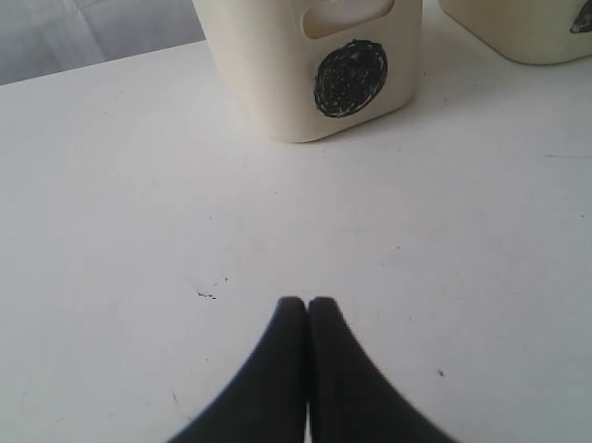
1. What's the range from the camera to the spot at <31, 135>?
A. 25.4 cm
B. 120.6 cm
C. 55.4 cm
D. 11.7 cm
C
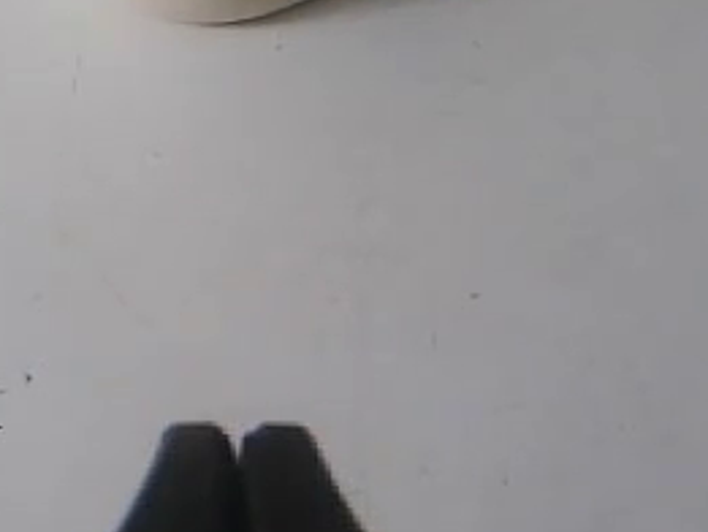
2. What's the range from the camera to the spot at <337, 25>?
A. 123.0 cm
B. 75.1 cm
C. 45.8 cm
C
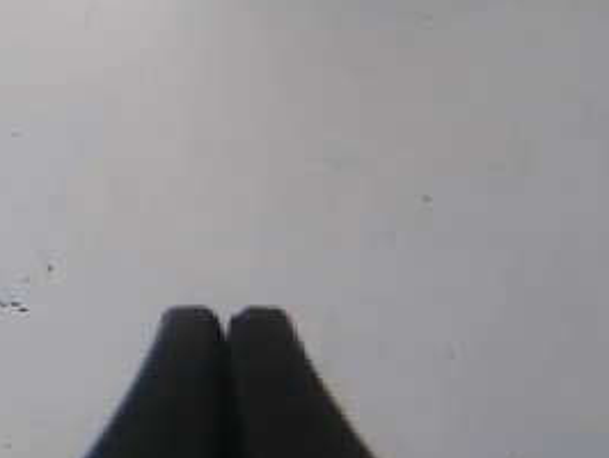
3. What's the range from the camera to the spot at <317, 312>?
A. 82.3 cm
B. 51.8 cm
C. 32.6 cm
C
